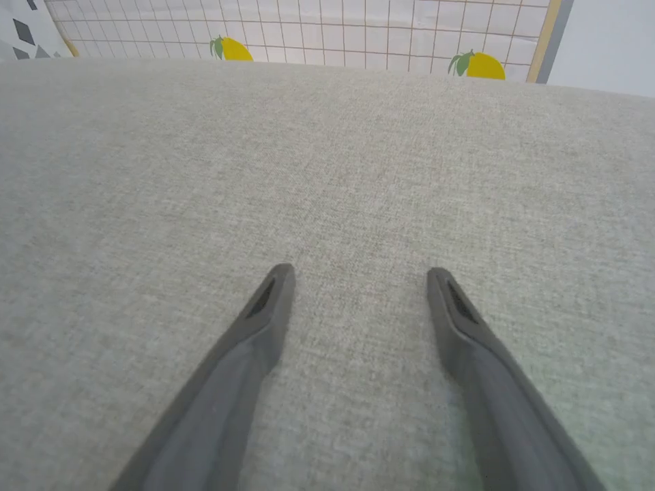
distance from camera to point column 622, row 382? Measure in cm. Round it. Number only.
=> 8
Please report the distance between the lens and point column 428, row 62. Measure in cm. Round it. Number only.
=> 70
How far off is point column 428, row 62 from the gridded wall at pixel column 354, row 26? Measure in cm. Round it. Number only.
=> 17
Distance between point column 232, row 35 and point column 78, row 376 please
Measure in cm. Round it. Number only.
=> 91
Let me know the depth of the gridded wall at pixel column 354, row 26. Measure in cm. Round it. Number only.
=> 70
